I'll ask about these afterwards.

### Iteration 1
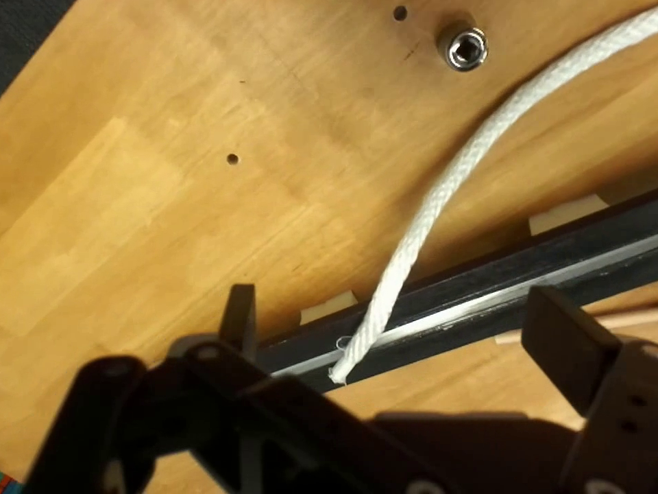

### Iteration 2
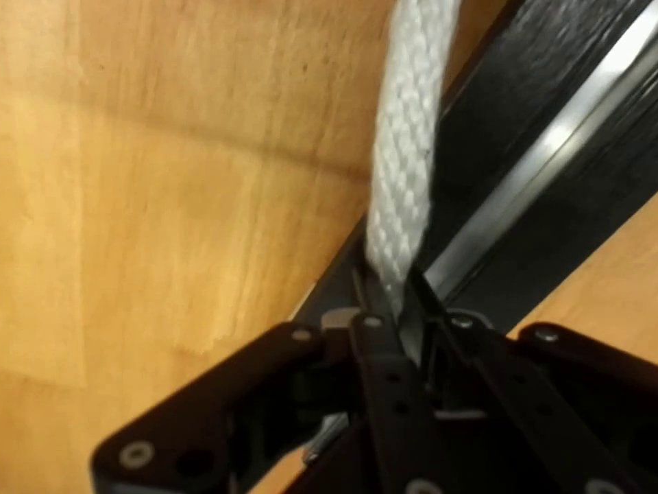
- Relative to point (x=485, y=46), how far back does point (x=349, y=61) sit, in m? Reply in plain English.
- The additional distance from the camera to point (x=349, y=61), beyond point (x=485, y=46), is 0.056 meters.
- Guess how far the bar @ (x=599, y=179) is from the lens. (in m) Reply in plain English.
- The bar @ (x=599, y=179) sits 0.156 meters from the camera.
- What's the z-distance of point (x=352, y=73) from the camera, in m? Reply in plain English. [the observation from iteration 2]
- Relative to the camera, point (x=352, y=73) sits at a depth of 0.200 meters.
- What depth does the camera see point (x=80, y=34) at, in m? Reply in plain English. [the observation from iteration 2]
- Measured from the camera, point (x=80, y=34) is 0.200 meters away.
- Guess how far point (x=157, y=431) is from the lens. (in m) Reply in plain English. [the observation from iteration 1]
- The camera sees point (x=157, y=431) at a depth of 0.110 meters.
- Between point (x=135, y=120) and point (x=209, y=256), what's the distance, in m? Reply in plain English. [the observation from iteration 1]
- Measured point to point, point (x=135, y=120) and point (x=209, y=256) are 0.130 meters apart.
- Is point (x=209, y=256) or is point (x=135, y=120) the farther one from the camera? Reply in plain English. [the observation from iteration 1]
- Depth comparison of point (x=209, y=256) and point (x=135, y=120): the farther is point (x=209, y=256).
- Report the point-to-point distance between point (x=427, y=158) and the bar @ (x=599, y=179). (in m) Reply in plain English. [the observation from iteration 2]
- The vector from point (x=427, y=158) to the bar @ (x=599, y=179) has a length of 0.055 meters.
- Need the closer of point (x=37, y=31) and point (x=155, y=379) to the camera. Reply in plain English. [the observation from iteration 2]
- Comparing point (x=37, y=31) and point (x=155, y=379), the smaller distance from the camera belongs to point (x=37, y=31).
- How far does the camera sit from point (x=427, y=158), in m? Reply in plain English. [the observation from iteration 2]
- The z-distance from the camera to point (x=427, y=158) is 0.144 meters.
